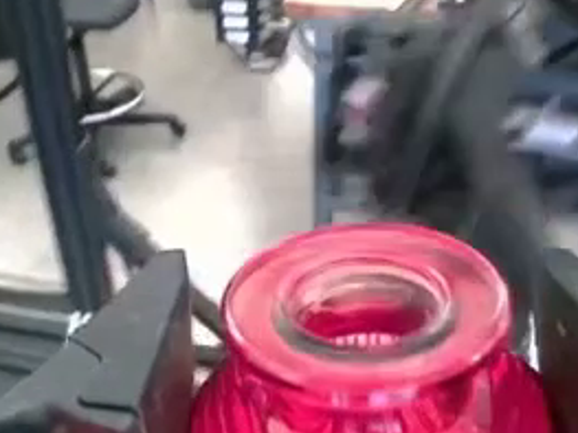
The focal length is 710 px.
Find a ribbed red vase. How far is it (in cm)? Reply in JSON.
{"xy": [368, 429], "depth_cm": 7.6}
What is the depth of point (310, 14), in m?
1.819
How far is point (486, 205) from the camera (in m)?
0.185
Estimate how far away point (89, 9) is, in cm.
266.1
